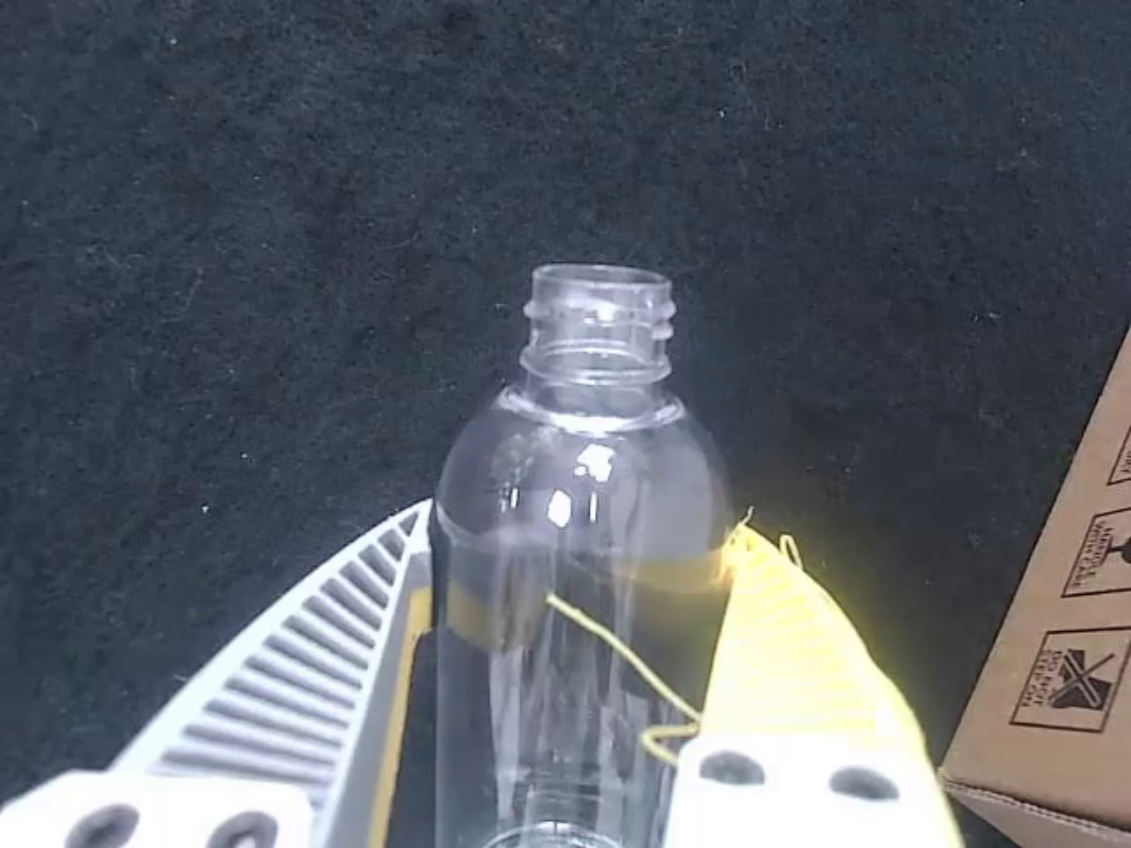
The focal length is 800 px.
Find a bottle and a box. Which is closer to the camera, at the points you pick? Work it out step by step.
Bottle: at (584, 490), depth ≈ 11.0 cm
Box: at (1038, 758), depth ≈ 15.1 cm
Compare the depths: 11.0 < 15.1
Answer: bottle
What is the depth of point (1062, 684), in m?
0.158
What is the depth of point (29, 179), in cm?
17.1
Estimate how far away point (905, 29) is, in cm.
23.0
